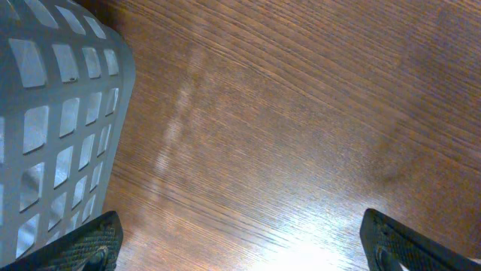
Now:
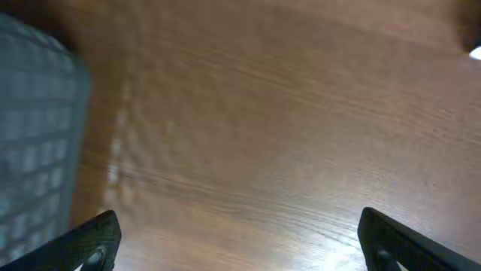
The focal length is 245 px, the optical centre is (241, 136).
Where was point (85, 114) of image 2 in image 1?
[124, 118]
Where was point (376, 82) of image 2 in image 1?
out of view
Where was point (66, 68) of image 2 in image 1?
[109, 69]
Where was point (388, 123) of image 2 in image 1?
out of view
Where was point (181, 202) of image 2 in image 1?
[235, 240]
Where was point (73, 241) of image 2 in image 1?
on the gripper
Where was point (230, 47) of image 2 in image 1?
[350, 61]
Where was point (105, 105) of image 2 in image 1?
[153, 109]
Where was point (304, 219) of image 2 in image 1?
out of view
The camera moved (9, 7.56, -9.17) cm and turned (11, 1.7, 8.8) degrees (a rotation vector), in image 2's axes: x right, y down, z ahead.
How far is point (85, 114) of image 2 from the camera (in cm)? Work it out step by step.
Same point in image 1: (124, 118)
Lens distortion: small
Without the rotation = (124, 118) rotated by (-11, -1.7, -8.8) degrees = (116, 184)
Parallax in y = 184 - 114 = 70 px
Pixels from centre = 184 - 136 = 48 px
Depth = (focal length · move down - pixels from centre · move ahead) / parallax = (245 · 7.56 - 48 · (-9.17)) / 70 = (1852.2 - (-440.16)) / 70 = 2292.36 / 70 = 32.7 cm
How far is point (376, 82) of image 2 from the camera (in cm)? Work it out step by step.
Same point in image 1: out of view, so can't triangulate
Depth by eye ≈ 29.6 cm
